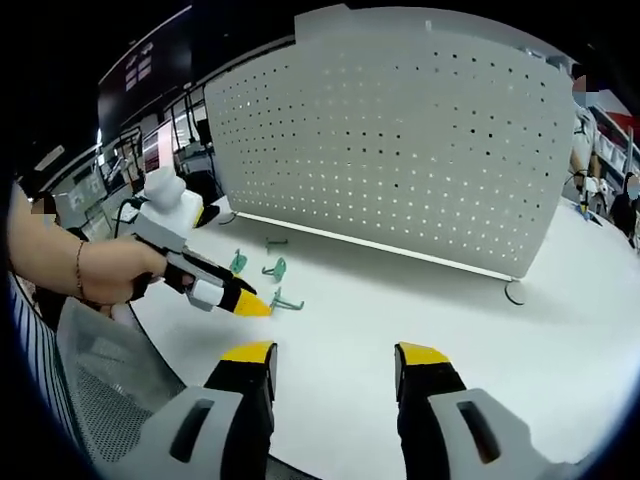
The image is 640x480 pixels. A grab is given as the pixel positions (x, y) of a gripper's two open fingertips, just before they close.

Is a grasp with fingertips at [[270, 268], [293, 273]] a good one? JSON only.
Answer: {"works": true}

